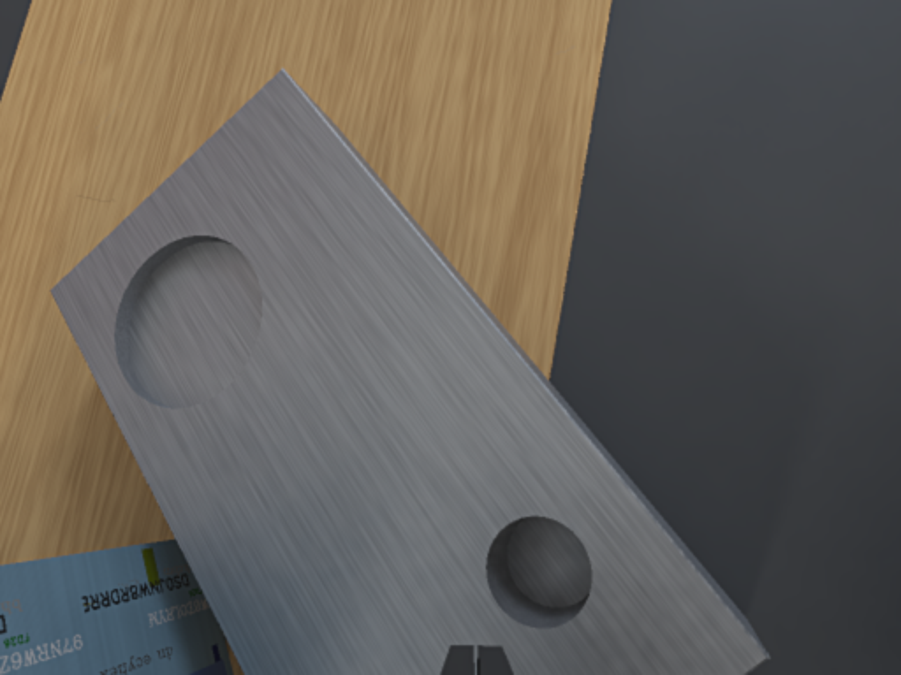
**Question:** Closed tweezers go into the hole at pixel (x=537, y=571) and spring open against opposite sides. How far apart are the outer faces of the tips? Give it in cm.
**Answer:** 2.2 centimetres

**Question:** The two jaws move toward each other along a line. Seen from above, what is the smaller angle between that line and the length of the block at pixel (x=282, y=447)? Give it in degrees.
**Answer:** 51 degrees

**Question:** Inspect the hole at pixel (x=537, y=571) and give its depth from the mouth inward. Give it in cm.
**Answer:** 2.0 centimetres

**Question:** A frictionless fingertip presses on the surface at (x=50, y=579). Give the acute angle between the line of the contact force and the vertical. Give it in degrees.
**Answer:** 90 degrees

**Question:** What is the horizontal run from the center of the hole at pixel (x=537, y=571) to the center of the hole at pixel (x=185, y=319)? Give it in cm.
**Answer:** 11.1 centimetres

